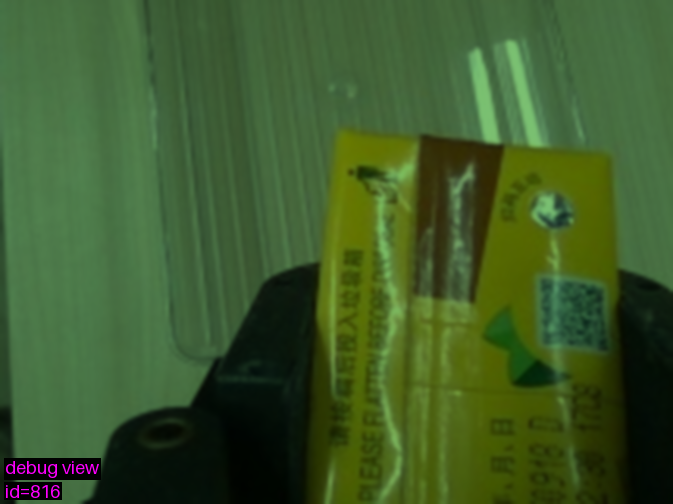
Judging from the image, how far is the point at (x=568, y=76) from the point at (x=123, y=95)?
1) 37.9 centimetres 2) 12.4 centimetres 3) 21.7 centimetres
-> 3)
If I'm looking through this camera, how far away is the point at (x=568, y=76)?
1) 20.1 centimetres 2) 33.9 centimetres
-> 2)
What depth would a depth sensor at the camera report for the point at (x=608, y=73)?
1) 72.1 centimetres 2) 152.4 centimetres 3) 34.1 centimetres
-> 3)
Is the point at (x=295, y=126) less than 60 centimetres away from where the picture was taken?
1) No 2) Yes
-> 2)
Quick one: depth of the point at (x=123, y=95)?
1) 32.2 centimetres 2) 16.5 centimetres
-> 1)
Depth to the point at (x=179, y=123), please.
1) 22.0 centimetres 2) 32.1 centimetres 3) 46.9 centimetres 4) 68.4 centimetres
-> 2)
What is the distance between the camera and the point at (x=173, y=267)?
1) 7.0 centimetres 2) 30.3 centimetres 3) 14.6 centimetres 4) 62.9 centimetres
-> 2)
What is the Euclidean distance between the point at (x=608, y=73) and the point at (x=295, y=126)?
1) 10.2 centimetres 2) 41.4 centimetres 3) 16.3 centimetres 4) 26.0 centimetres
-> 3)
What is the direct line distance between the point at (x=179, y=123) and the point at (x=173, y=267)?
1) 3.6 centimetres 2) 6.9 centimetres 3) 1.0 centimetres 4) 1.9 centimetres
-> 2)
